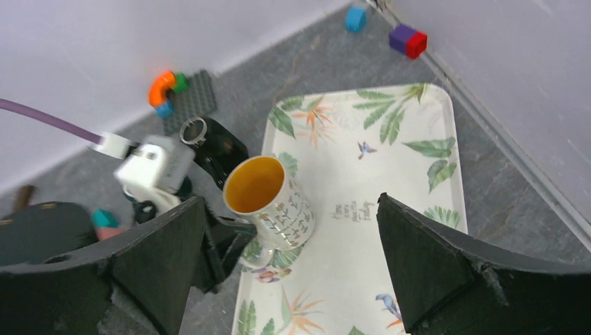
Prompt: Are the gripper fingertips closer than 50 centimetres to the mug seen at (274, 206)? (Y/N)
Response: Y

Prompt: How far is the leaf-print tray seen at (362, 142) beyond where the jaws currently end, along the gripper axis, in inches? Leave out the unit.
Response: 10.3

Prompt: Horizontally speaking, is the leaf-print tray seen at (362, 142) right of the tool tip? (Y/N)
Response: Y

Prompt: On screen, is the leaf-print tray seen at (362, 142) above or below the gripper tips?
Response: above

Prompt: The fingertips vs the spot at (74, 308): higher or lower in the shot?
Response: higher

